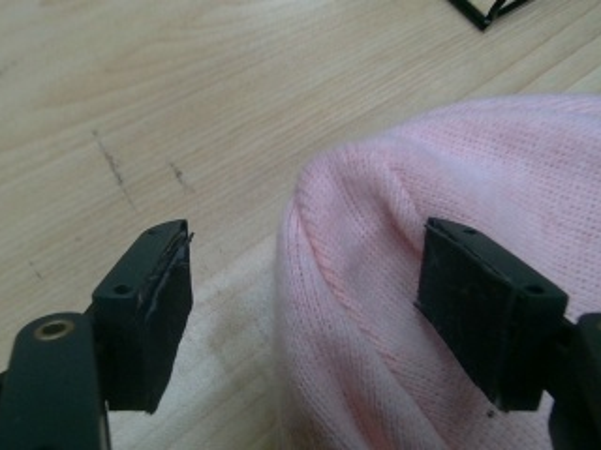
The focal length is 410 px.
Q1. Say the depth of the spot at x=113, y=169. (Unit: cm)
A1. 15.7

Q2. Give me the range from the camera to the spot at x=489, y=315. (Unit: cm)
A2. 7.6

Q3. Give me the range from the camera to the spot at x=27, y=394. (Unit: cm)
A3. 4.8

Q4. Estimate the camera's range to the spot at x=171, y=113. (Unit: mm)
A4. 166

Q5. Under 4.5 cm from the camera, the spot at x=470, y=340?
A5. No

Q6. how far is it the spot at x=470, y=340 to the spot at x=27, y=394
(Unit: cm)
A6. 7.5

